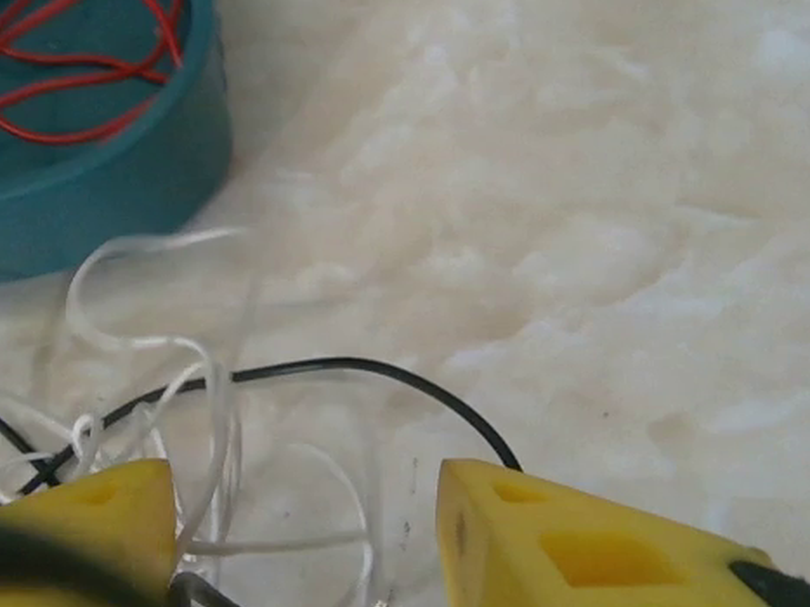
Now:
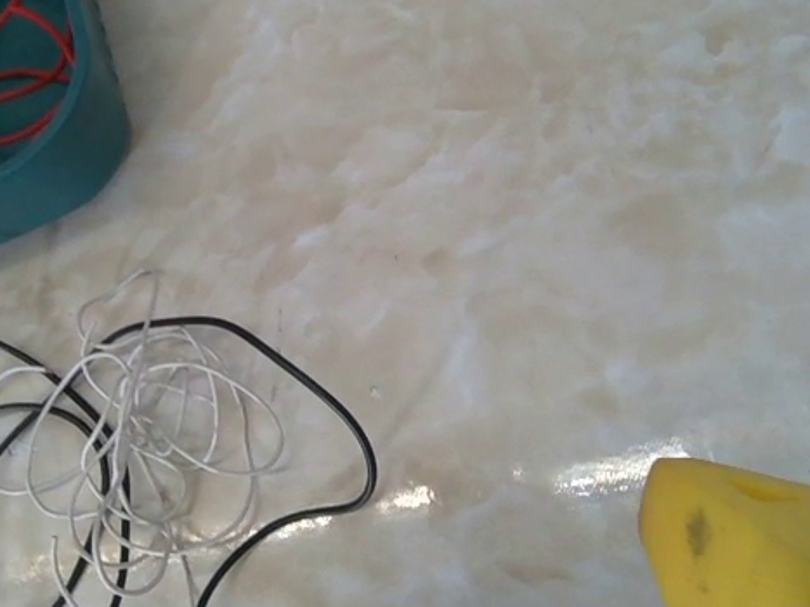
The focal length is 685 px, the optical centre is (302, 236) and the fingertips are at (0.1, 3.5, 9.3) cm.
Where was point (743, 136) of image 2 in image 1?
out of view
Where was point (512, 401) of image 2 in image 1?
out of view
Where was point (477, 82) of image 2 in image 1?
[742, 177]
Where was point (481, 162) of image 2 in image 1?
[747, 294]
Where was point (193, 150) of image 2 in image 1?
[313, 198]
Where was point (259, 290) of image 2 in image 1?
[386, 423]
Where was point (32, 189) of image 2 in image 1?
[86, 211]
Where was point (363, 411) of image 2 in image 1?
out of view
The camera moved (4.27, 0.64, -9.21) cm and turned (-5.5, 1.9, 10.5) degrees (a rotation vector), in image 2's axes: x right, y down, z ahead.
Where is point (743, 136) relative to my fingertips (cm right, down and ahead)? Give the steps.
Same point in image 1: out of view, so can't triangulate
Depth ≈ 26.5 cm
Right of the camera ≈ 17.3 cm
Down from the camera ≈ -3.9 cm
Offset = (right, down, depth) - fingertips = (17.3, -3.9, 26.5) - (0.1, 3.5, 9.3) = (17.2, -7.4, 17.2) cm
Between the fingers? no
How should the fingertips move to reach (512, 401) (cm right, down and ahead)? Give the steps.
Same point in image 1: out of view, so can't triangulate
Depth ≈ 25.0 cm
Right of the camera = (x - centre x) * depth / focal length = (512 - 302) * 25.0 / 685 = 7.7 cm
Down from the camera = (y - centre y) * depth / focal length = (401 - 236) * 25.0 / 685 = 6.0 cm
Offset = (right, down, depth) - fingertips = (7.7, 6.0, 25.0) - (0.1, 3.5, 9.3) = (7.6, 2.5, 15.7) cm
Between the fingers? no
